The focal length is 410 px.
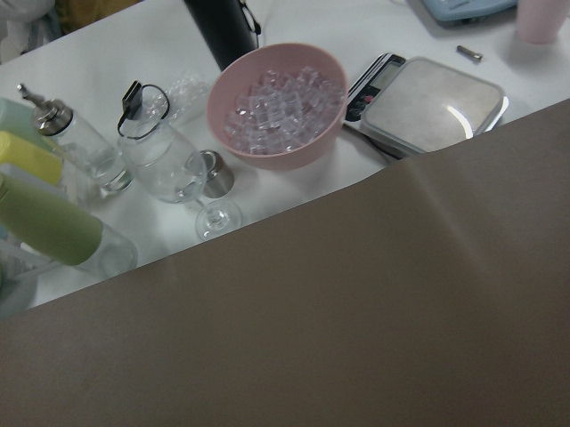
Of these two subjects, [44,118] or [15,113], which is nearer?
[44,118]

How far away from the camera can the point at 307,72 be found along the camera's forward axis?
0.59 metres

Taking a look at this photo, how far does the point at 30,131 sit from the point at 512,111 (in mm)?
664

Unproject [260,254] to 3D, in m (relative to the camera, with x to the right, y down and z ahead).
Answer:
(-0.027, 0.042, 0.443)

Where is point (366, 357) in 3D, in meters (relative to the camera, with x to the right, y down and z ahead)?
(0.073, 0.128, 0.374)

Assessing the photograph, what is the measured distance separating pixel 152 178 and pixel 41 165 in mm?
229

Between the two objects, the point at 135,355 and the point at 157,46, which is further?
the point at 157,46

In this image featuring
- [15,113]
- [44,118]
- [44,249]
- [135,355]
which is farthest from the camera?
[15,113]

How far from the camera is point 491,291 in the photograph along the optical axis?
0.37 meters

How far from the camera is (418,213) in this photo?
419mm

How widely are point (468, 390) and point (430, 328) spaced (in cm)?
5.6

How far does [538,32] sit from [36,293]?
821 millimetres

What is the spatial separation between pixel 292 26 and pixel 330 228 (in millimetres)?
474

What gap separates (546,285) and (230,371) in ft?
0.98

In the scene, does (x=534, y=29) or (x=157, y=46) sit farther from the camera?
(x=157, y=46)

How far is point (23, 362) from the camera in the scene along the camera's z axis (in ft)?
1.49

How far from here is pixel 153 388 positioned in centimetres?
40.8

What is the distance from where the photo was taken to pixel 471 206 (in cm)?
41.1

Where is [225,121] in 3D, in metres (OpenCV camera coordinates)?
(-0.084, -0.133, 0.582)

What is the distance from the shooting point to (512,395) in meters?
0.34

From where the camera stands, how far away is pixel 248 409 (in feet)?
1.24

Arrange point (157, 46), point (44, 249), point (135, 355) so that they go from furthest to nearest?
point (157, 46) → point (44, 249) → point (135, 355)

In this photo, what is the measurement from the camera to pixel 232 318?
0.42 metres
